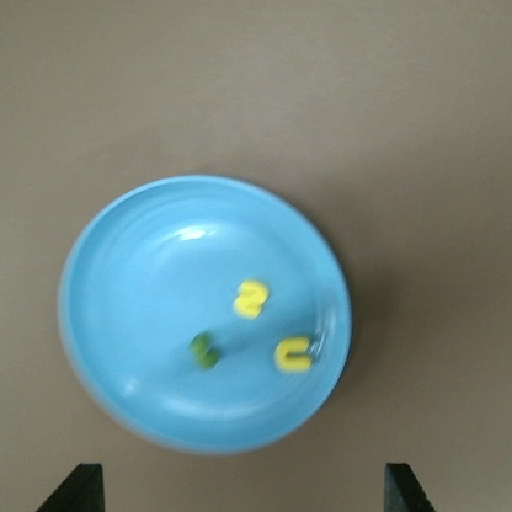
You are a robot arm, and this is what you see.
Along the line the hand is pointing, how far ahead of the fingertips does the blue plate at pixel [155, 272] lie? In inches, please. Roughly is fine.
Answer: Close to 7 in.
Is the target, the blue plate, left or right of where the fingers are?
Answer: Left, no doubt.
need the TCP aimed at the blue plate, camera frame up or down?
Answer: It's up.
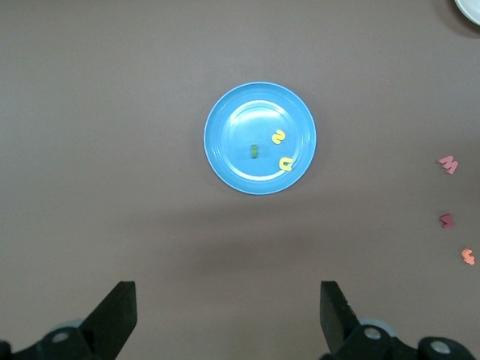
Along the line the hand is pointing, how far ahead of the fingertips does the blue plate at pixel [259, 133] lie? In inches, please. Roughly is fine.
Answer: Close to 16 in.
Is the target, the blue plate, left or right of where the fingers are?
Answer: Right, no doubt.
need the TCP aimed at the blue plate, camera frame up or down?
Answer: It's up.
